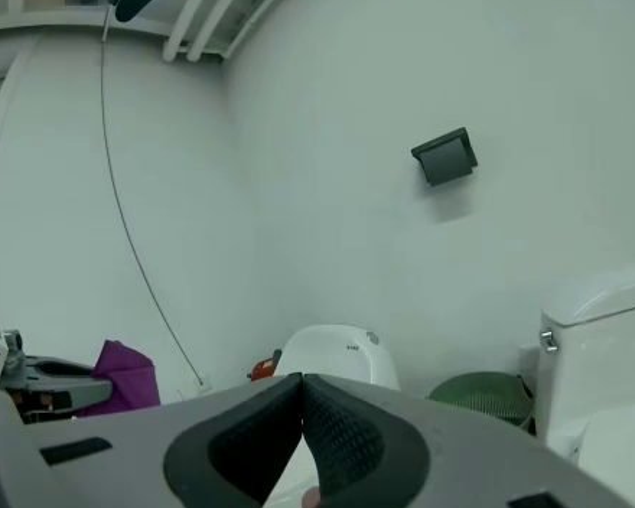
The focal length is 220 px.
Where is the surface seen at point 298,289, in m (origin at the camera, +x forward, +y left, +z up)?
(1.219, 0.110, -0.202)

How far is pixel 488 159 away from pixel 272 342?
1374 millimetres

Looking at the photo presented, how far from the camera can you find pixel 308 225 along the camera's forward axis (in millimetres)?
1104

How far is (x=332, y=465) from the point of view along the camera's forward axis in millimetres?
69

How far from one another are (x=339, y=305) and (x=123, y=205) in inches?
47.02

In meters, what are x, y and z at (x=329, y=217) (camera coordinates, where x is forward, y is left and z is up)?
(1.011, -0.058, 0.172)

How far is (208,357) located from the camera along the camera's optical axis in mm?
972

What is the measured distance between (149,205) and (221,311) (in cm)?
68.3

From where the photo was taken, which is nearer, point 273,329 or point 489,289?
point 489,289

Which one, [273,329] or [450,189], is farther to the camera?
[273,329]

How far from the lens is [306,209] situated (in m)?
1.10

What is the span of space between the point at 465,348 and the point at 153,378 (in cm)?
92.2

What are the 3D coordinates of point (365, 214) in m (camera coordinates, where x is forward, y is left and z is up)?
(0.894, -0.202, 0.165)

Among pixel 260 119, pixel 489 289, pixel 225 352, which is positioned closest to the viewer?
pixel 489 289

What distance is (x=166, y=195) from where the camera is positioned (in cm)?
100.5

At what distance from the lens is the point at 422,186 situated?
73.7cm

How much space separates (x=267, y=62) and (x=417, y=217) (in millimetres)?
1324

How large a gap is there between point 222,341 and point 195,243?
556 mm

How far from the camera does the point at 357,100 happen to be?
826 mm

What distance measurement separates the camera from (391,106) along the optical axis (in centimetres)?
74.4

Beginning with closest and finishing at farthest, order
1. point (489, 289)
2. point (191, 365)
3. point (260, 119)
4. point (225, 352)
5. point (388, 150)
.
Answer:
point (489, 289), point (388, 150), point (191, 365), point (225, 352), point (260, 119)

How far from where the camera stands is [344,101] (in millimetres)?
864

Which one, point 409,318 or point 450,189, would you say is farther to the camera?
point 409,318
